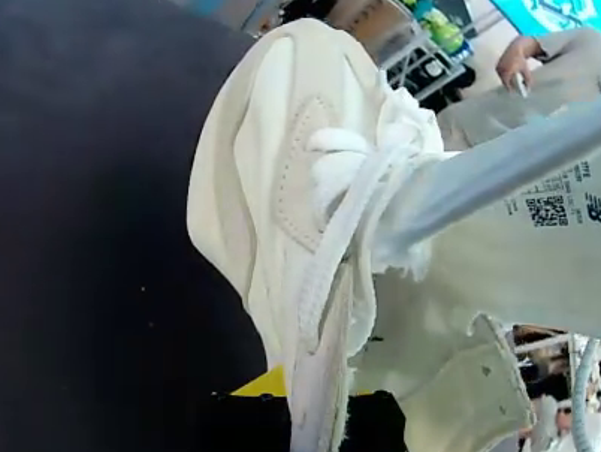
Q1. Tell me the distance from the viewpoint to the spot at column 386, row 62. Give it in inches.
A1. The spot at column 386, row 62 sits about 68.6 in away.

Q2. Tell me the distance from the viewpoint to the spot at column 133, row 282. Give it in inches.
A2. The spot at column 133, row 282 sits about 7.8 in away.

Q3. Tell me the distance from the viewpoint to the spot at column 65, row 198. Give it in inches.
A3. The spot at column 65, row 198 sits about 7.3 in away.

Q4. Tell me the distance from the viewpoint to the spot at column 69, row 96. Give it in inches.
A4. The spot at column 69, row 96 sits about 8.3 in away.

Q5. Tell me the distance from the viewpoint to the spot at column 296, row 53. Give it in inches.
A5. The spot at column 296, row 53 sits about 4.4 in away.

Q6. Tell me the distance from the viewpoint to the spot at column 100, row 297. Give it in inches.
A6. The spot at column 100, row 297 sits about 7.1 in away.

